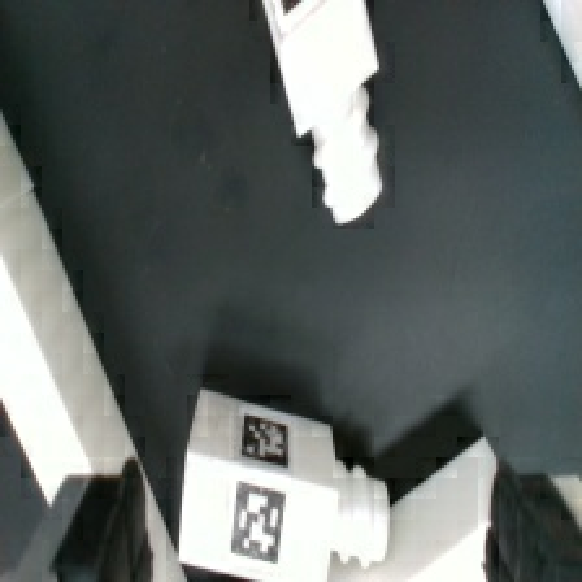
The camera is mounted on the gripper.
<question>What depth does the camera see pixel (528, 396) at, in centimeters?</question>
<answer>19.9 cm.</answer>
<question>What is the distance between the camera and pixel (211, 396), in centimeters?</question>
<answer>19.1 cm.</answer>
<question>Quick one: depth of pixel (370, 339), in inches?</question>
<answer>7.5 in.</answer>
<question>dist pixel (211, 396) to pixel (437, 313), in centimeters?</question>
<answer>10.7 cm.</answer>
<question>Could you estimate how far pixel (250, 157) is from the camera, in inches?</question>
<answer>6.8 in.</answer>
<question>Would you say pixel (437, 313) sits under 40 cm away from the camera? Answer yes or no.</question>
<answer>Yes.</answer>
